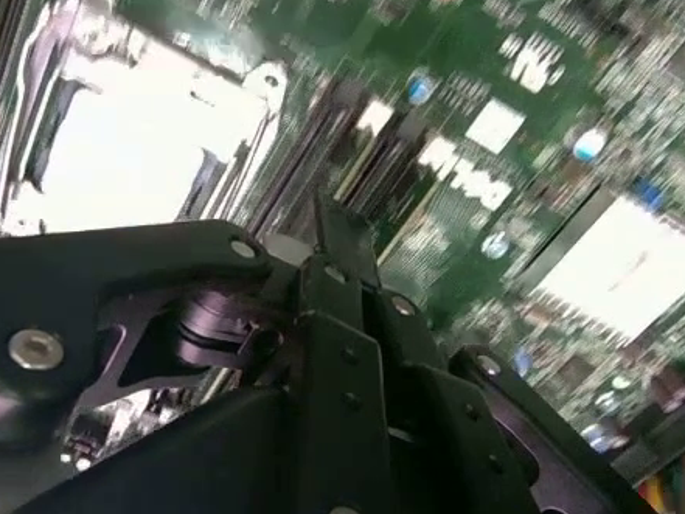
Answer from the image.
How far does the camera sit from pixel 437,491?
8.7 cm
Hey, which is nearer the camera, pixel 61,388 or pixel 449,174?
pixel 61,388
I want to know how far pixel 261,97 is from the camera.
18.4 cm
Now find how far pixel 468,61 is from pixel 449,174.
3.6 cm
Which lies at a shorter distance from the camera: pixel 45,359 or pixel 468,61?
pixel 45,359
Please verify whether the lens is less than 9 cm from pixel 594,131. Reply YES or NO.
NO
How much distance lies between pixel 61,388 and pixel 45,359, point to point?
0.5 cm
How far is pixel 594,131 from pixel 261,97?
10.0 cm
